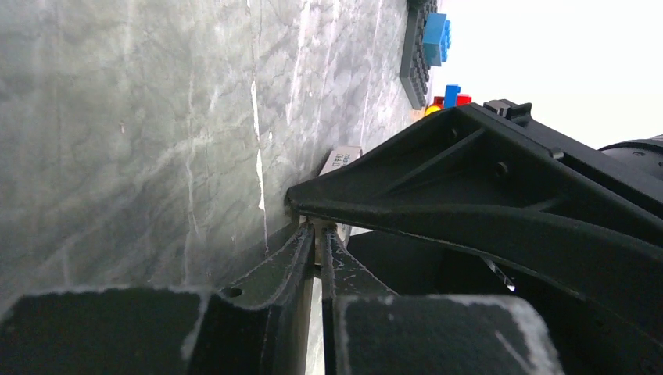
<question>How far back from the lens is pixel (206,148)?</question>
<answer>0.093 m.</answer>
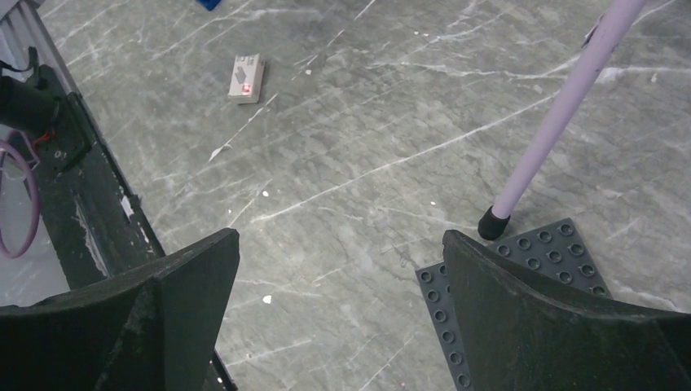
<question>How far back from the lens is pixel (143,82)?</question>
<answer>0.474 m.</answer>
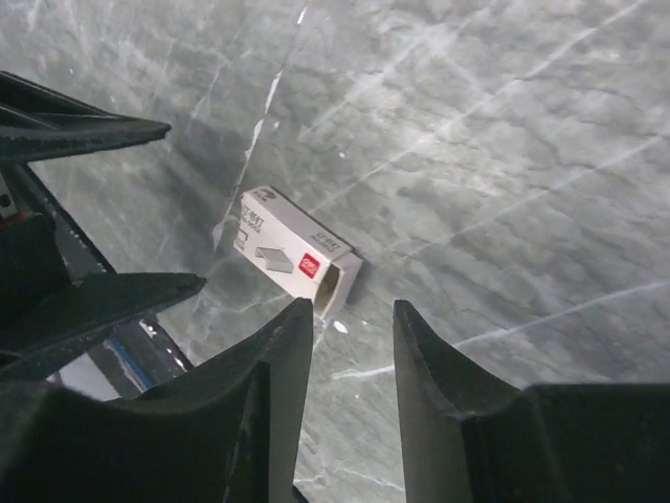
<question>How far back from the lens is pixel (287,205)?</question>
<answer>0.206 m.</answer>
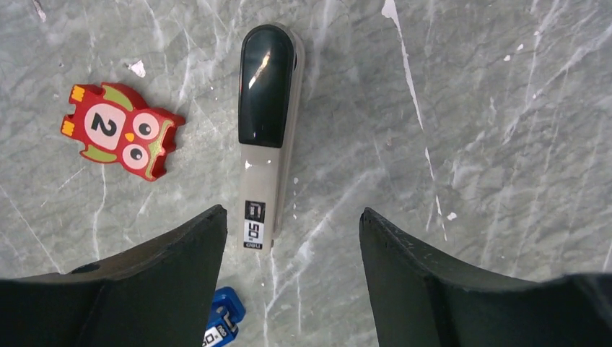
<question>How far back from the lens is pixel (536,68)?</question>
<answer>0.219 m.</answer>
